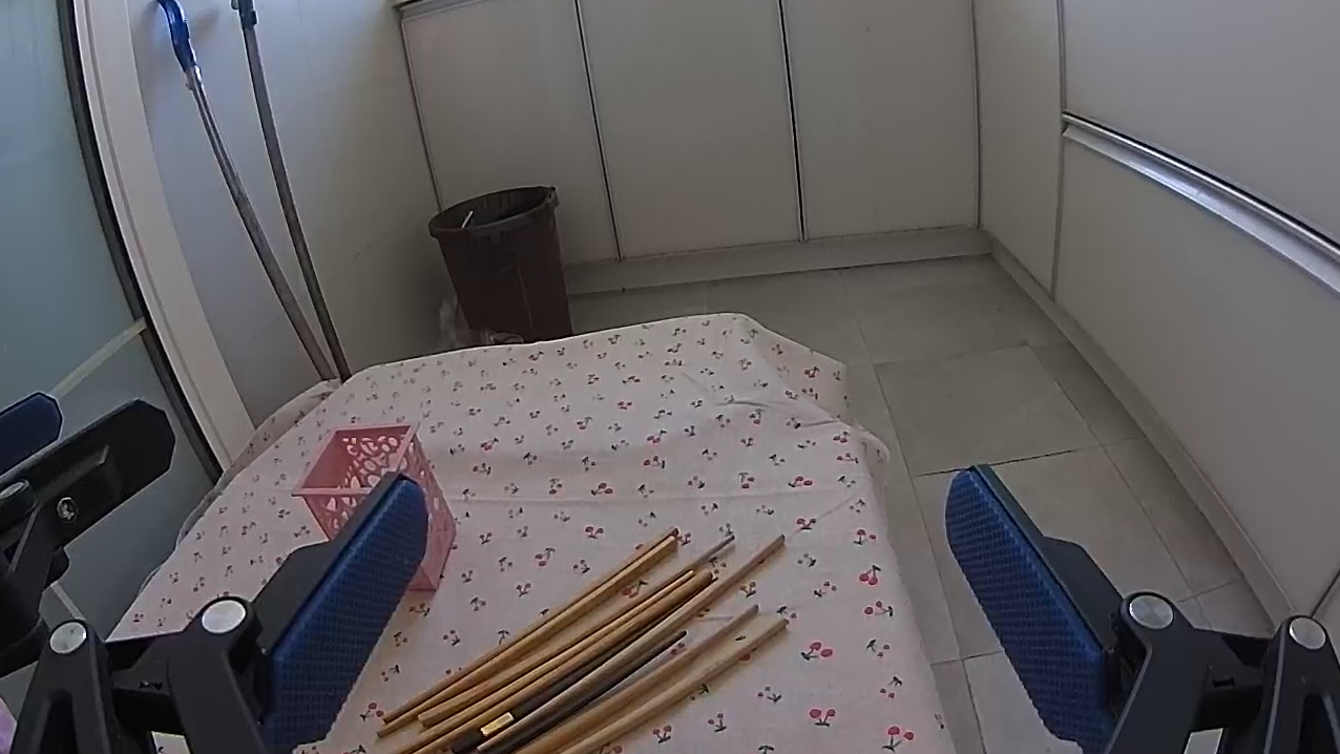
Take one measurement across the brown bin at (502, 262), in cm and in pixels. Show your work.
Physical size ≈ 22.5 cm
Edges: (447, 273), (562, 260)
Apparent size = √((562 − 447)² + (273 − 260)²) = 116 px
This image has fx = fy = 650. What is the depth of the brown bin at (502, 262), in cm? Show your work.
Distance = focal length × physical size / apparent size = 650 × 22.5 / 116 = 126.1 cm
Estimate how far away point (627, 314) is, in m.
1.378
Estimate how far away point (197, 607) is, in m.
0.372
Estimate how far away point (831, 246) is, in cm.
140.0
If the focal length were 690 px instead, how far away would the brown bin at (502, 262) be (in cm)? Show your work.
Distance = focal length × physical size / apparent size = 690 × 22.5 / 116 = 133.8 cm
